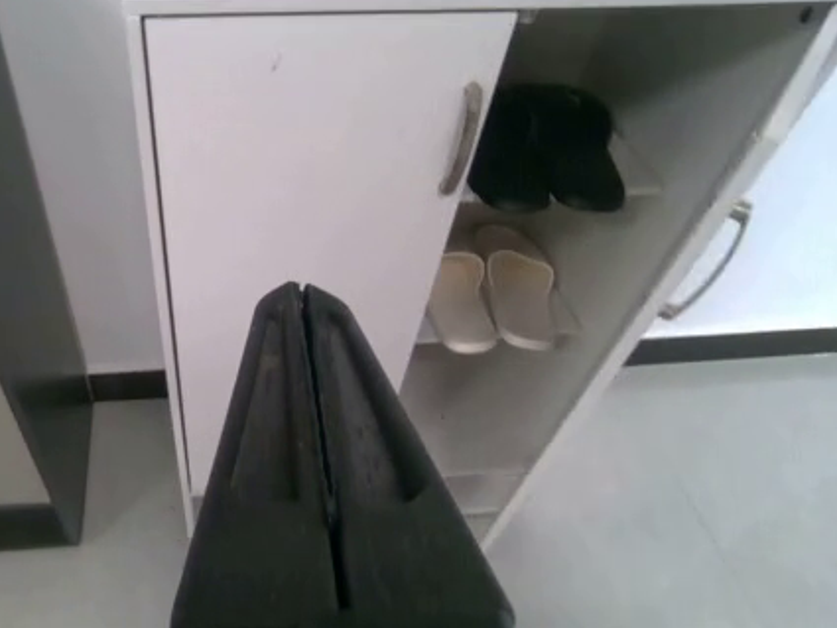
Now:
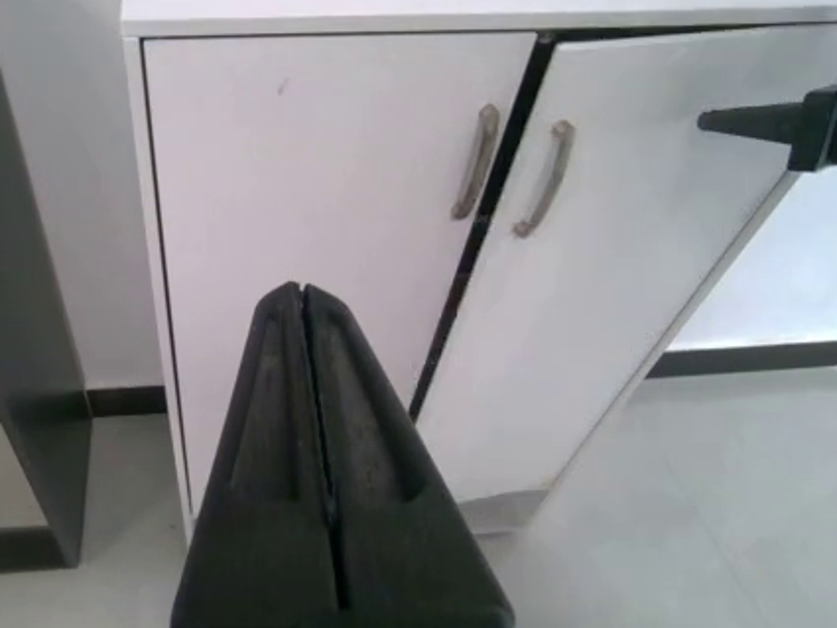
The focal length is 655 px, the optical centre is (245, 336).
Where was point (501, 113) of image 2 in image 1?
[484, 90]
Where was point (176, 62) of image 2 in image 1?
[176, 39]
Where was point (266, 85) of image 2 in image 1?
[261, 63]
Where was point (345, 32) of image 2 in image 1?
[335, 11]
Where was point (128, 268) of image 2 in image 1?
[129, 253]
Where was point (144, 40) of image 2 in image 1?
[145, 18]
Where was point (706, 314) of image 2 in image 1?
[700, 302]
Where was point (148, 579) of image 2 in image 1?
[148, 559]
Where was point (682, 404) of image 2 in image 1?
[672, 391]
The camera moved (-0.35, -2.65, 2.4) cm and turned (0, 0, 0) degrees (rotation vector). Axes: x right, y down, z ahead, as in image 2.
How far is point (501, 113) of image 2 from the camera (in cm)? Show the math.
Match in image 1: (484, 90)
Lens distortion: small
Without the rotation = (484, 90) rotated by (0, 0, 0) degrees = (484, 90)
Parallax in y = 90 - 113 = -23 px
Pixels from centre = 90 - 336 = -246 px
Depth = (focal length * move down - pixels from centre * move ahead) / parallax = (655 * (-2.65) - (-246) * 2.4) / (-23) = (-1735.75 - (-590.4)) / (-23) = -1145.35 / (-23) = 49.8 cm
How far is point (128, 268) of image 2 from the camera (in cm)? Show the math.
Match in image 1: (129, 253)
Lens distortion: small
Without the rotation = (129, 253) rotated by (0, 0, 0) degrees = (129, 253)
Parallax in y = 253 - 268 = -15 px
Pixels from centre = 253 - 336 = -83 px
Depth = (focal length * move down - pixels from centre * move ahead) / parallax = (655 * (-2.65) - (-83) * 2.4) / (-15) = (-1735.75 - (-199.2)) / (-15) = -1536.55 / (-15) = 102.4 cm
